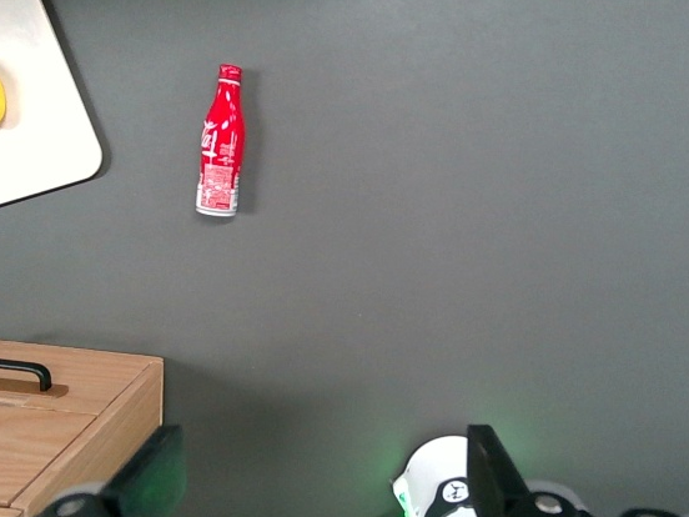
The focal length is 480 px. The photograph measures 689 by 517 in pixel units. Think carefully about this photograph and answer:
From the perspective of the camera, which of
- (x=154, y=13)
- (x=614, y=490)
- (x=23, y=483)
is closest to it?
(x=23, y=483)

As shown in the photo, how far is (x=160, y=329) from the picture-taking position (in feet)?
2.31

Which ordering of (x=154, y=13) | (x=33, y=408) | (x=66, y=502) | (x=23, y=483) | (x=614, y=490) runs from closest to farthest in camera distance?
1. (x=66, y=502)
2. (x=23, y=483)
3. (x=33, y=408)
4. (x=154, y=13)
5. (x=614, y=490)

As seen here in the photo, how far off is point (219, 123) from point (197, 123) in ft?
0.18

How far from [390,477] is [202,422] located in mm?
310

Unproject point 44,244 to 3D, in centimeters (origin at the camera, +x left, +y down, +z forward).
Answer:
(42.1, -2.0, 67.5)

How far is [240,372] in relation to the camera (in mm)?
722

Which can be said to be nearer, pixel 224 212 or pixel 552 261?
pixel 224 212

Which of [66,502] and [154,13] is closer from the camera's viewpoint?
[66,502]

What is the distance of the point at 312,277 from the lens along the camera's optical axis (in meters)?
0.69

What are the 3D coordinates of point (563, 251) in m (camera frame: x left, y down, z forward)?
(-0.317, -0.010, 0.691)

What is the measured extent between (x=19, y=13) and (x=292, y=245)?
451mm

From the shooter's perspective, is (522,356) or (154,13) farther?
(522,356)

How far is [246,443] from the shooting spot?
74.7 centimetres

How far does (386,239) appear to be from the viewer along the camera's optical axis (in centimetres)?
68.3

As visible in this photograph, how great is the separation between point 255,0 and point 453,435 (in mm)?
685

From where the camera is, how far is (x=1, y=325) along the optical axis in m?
0.70

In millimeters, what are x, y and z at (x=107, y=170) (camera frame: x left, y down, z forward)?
(321, -119, 656)

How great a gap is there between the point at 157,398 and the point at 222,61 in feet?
1.59

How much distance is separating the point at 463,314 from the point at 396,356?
0.389 ft

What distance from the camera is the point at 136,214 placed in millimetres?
669

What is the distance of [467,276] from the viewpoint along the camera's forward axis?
697 millimetres

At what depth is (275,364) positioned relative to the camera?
2.360 ft
